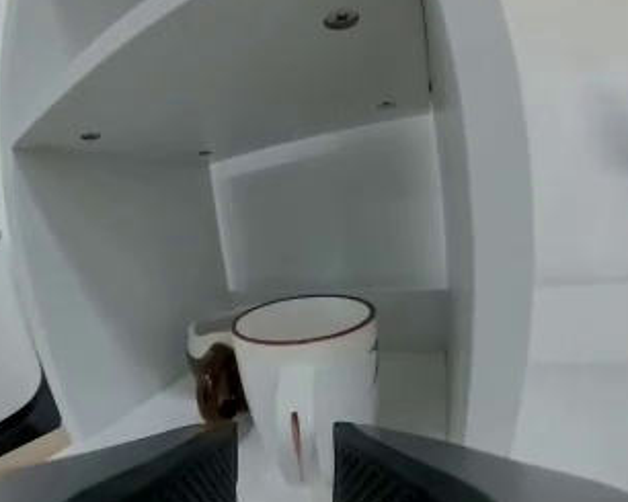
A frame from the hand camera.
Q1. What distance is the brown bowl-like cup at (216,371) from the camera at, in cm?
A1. Roughly 19.7 cm

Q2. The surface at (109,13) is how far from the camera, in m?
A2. Roughly 0.223 m

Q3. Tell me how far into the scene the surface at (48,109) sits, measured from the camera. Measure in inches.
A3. Roughly 5.2 in

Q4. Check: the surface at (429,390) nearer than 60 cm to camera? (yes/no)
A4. Yes

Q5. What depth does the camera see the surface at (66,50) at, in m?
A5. Roughly 0.191 m

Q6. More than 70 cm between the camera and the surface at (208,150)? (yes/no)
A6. No

